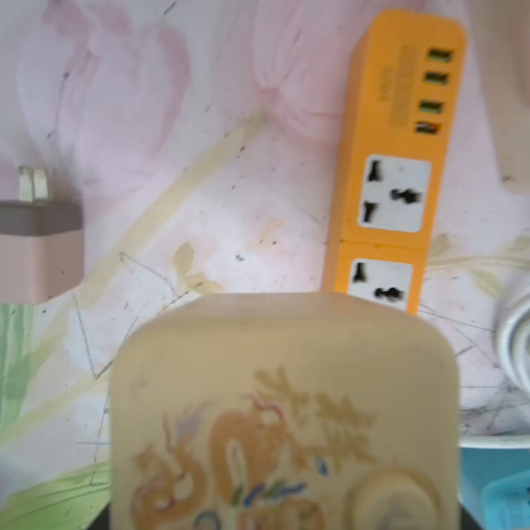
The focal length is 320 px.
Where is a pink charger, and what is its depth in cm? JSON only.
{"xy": [31, 250], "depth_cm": 14.5}
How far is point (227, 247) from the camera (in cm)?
18.9
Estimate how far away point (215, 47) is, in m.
0.17
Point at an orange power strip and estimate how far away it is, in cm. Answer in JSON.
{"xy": [386, 161], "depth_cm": 15.4}
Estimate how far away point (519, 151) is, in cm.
17.4
